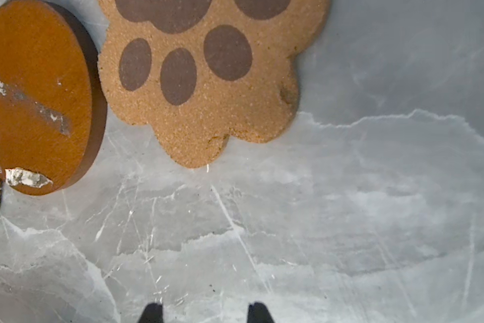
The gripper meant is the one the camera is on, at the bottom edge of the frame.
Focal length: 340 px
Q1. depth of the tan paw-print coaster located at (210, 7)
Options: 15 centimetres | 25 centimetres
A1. 15 centimetres

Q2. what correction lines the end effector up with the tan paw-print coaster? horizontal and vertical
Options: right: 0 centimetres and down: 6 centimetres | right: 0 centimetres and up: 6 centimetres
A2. right: 0 centimetres and up: 6 centimetres

